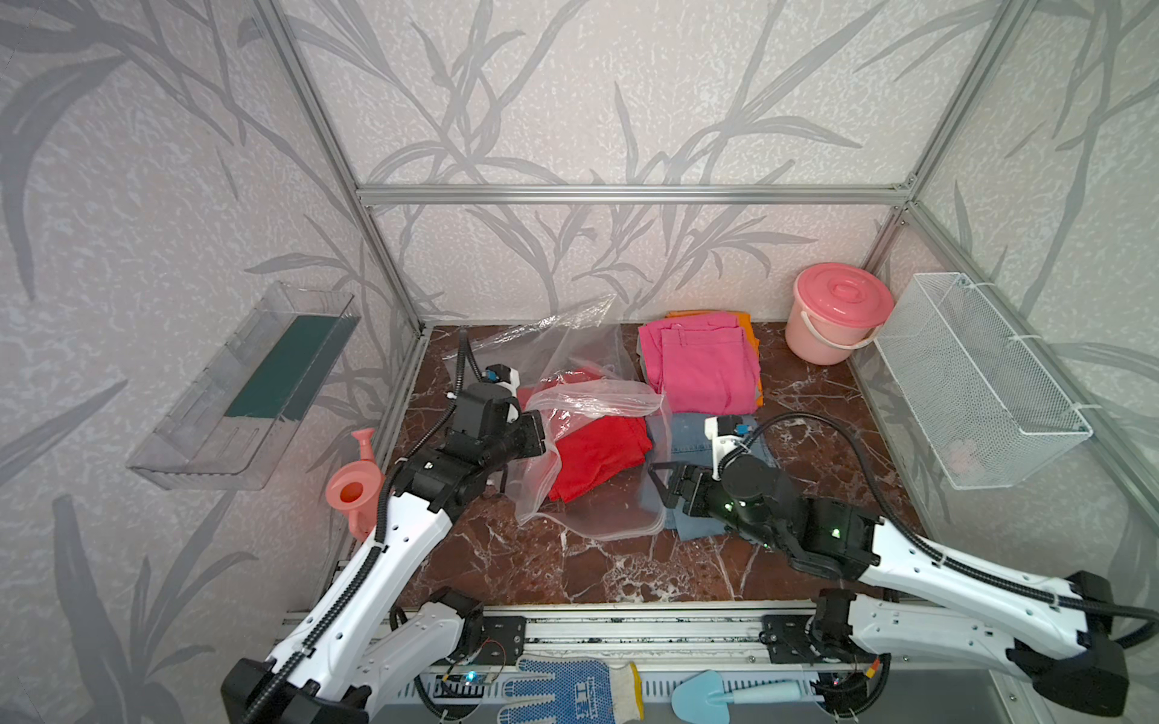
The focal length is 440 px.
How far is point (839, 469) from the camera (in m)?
0.958
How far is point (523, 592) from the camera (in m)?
0.805
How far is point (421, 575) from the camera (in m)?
0.821
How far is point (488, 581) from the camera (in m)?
0.814
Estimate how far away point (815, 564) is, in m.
0.486
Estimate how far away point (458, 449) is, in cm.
55.5
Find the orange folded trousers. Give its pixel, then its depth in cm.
(749, 332), 115.7 cm
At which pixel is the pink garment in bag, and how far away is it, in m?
(699, 364), 1.025 m
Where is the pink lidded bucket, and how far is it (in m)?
(819, 330), 1.023 m
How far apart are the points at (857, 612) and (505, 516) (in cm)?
62.1
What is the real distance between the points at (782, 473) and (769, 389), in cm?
63.1
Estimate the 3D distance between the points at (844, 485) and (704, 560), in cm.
34.7
